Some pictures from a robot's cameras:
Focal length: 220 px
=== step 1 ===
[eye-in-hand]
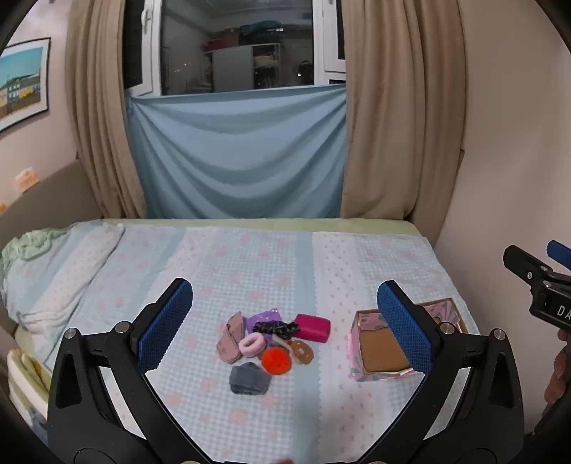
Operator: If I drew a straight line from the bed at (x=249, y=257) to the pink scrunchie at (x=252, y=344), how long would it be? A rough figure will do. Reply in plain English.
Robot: It's about 37 centimeters.
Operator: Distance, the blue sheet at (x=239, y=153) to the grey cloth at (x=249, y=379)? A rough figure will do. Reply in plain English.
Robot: My estimate is 99 centimeters.
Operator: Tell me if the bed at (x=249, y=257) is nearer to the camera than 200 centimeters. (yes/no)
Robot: yes
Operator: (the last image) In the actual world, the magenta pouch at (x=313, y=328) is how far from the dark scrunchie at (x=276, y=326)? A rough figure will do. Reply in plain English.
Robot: Approximately 10 centimeters.
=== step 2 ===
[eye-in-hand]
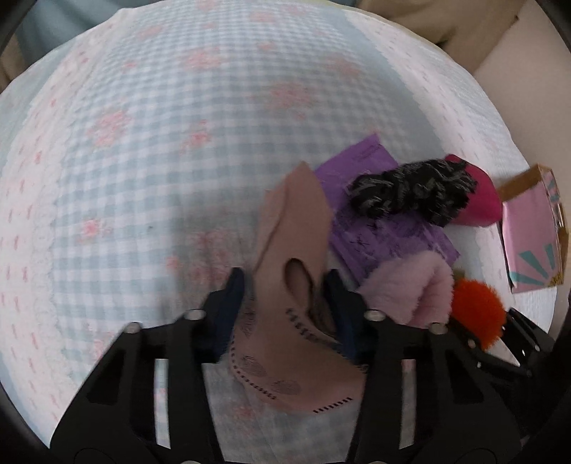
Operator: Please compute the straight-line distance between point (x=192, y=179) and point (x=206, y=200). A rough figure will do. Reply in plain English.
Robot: roughly 2 centimeters
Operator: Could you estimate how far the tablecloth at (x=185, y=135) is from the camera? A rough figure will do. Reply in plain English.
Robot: It's about 14 centimeters away.
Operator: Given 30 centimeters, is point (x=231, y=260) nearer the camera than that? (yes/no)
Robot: yes
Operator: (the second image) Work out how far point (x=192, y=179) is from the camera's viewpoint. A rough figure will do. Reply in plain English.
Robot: Estimated at 13 centimeters.
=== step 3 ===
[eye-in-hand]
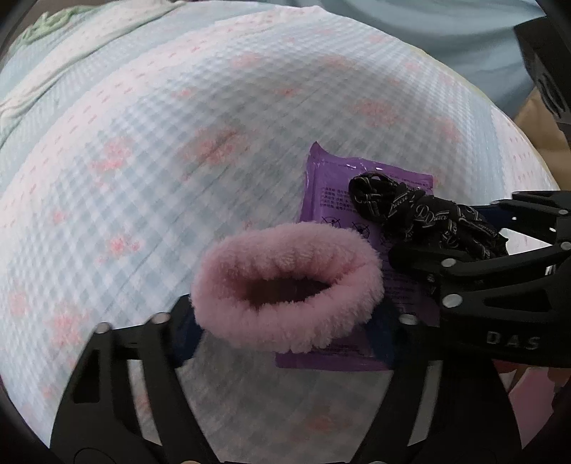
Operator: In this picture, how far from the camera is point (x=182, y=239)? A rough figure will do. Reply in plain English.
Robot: Somewhere near 11 centimeters.
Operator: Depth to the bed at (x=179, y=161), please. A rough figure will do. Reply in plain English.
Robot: About 14 centimeters from the camera.
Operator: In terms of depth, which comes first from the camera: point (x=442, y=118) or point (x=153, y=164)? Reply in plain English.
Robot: That would be point (x=153, y=164).
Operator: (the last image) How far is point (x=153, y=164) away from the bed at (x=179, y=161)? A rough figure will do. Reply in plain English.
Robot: Approximately 2 centimeters.
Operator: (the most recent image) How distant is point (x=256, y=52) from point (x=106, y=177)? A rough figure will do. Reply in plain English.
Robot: That's roughly 22 centimeters.
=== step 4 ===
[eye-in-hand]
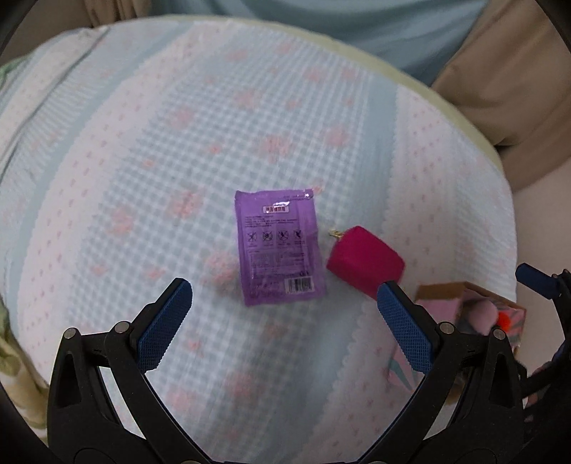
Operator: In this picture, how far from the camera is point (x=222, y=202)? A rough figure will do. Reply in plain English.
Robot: About 27 centimeters from the camera.
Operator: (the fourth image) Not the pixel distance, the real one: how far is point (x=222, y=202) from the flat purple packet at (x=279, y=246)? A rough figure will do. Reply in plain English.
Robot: Approximately 9 centimeters.
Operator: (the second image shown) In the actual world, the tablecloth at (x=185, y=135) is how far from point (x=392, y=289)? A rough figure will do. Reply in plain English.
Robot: roughly 17 centimeters
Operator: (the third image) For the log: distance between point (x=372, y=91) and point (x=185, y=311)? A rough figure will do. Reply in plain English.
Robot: About 23 centimeters, straight-line.
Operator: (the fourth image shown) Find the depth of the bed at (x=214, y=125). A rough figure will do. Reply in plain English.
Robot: About 30 centimeters from the camera.
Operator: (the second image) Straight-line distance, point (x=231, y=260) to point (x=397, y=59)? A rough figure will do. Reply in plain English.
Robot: About 38 centimeters.
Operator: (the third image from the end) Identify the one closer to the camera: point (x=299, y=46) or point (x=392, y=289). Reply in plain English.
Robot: That's point (x=392, y=289).
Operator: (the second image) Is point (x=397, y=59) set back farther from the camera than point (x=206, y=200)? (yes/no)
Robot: yes
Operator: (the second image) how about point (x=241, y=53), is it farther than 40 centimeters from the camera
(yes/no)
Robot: no
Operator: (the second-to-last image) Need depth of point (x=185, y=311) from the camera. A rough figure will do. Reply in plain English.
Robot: About 8 centimeters from the camera.
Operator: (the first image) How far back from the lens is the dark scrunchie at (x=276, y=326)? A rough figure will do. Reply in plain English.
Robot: About 53 centimeters.
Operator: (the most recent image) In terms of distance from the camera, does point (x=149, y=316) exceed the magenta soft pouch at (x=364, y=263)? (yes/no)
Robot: no
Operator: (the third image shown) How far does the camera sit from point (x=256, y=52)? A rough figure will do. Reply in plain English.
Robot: 21 centimeters from the camera.
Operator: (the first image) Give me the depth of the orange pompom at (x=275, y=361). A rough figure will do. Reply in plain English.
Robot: About 46 centimeters.
